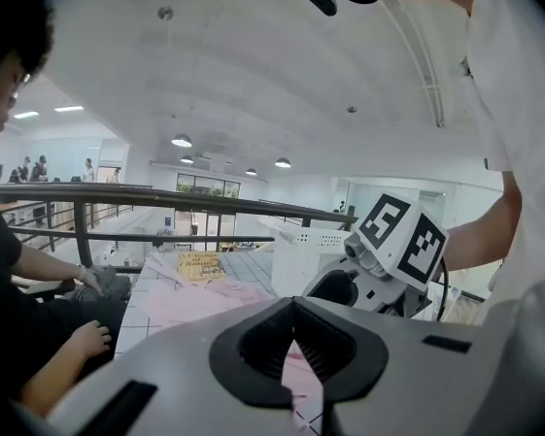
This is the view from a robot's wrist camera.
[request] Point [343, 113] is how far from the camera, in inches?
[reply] Its depth is about 91.3 inches.
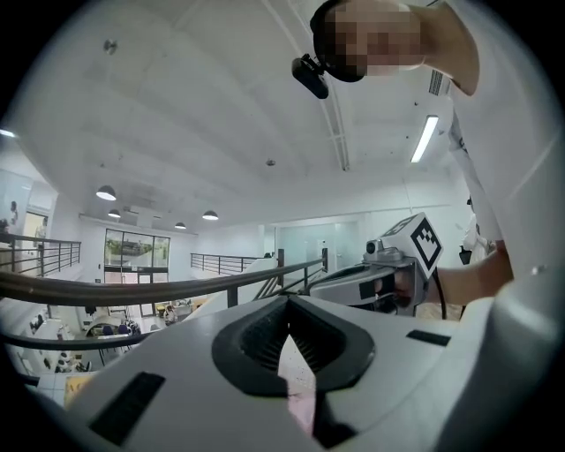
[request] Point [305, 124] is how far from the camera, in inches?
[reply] Its depth is about 75.1 inches.
